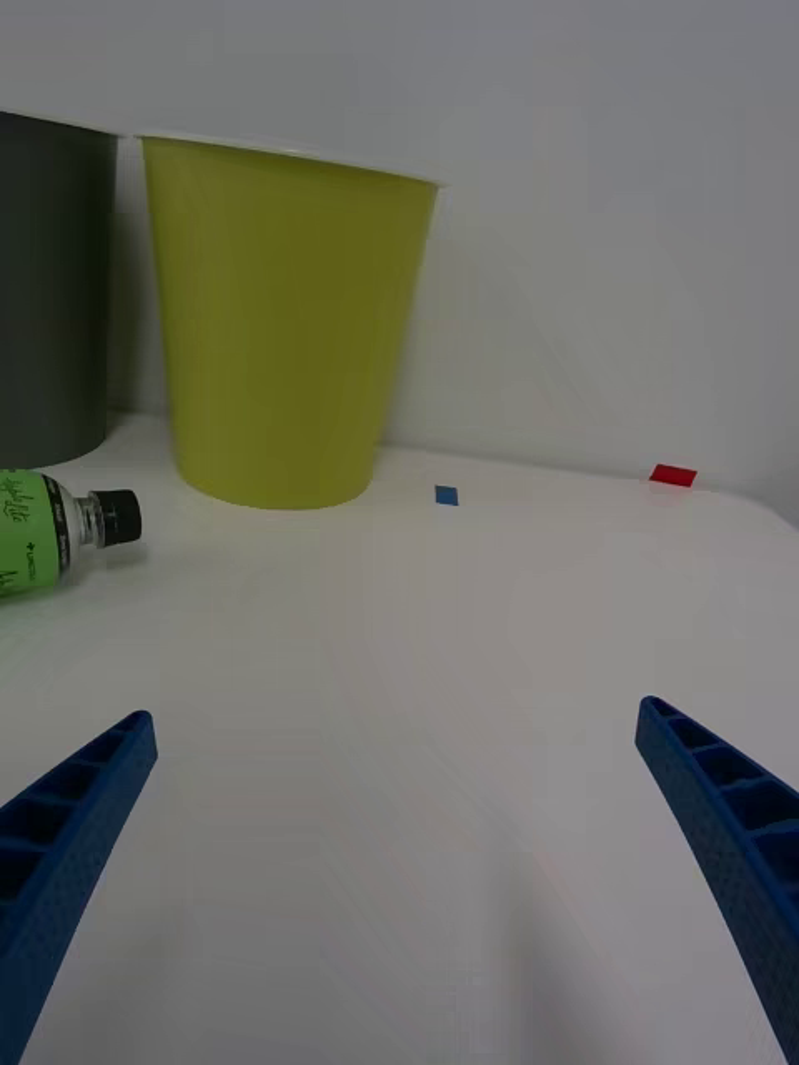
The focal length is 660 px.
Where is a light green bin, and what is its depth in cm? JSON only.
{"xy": [282, 317], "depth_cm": 40.6}
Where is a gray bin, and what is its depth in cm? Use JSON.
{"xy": [50, 300], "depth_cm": 43.7}
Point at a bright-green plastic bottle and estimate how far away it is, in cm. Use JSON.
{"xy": [50, 528], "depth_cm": 32.5}
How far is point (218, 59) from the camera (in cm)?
47.9
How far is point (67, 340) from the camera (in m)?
0.462
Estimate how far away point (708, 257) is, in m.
0.559
